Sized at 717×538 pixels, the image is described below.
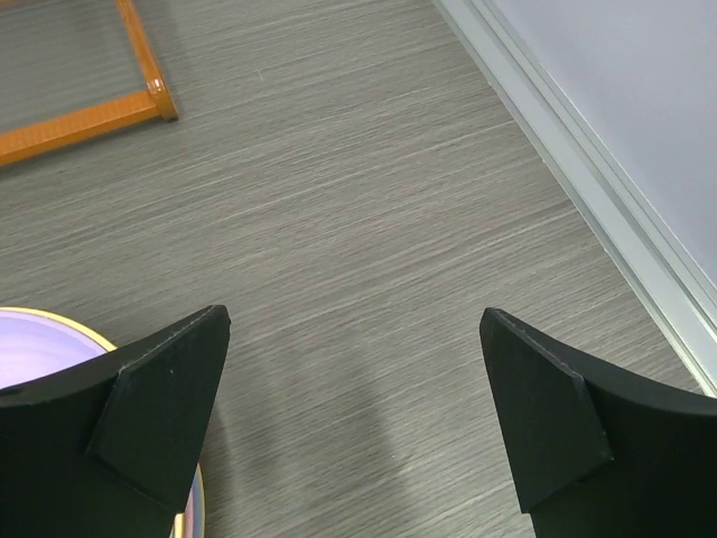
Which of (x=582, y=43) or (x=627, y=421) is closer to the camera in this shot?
(x=627, y=421)

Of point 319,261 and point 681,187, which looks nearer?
point 319,261

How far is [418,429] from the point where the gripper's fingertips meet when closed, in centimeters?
13.0

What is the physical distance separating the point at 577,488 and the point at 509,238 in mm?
236

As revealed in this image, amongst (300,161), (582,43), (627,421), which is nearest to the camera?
(627,421)

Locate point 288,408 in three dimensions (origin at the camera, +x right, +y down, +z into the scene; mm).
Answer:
(-41, 81, 253)

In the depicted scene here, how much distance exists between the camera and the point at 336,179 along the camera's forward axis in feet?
1.045

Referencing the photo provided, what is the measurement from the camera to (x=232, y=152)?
1.066 feet

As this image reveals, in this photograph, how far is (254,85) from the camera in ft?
1.158

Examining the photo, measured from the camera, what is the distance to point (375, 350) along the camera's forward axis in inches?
10.58

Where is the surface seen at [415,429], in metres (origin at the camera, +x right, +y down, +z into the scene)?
(0.031, 0.092, 0.250)

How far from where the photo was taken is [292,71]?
1.184 feet

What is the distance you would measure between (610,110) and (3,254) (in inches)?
18.84

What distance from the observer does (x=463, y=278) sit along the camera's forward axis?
0.290 m

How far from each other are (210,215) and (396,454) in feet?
0.643

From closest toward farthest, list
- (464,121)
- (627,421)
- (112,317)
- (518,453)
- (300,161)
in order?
(627,421), (518,453), (112,317), (300,161), (464,121)

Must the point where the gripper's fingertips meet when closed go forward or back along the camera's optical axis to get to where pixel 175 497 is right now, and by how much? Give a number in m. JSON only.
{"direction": "back", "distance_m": 0.040}

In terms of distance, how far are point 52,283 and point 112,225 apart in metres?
0.051

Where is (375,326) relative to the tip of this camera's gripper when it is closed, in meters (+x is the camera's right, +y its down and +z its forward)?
(0.013, 0.018, 0.125)

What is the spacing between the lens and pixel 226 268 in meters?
0.287

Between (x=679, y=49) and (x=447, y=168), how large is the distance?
0.599 feet

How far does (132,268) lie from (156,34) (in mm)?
221

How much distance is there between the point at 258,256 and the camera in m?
0.292

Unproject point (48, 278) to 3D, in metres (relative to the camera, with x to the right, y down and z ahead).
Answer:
(-0.201, 0.006, 0.280)

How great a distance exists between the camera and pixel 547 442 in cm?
9.9

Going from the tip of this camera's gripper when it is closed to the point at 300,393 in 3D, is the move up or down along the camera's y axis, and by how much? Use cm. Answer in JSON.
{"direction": "down", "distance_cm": 5.5}

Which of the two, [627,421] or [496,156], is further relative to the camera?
[496,156]
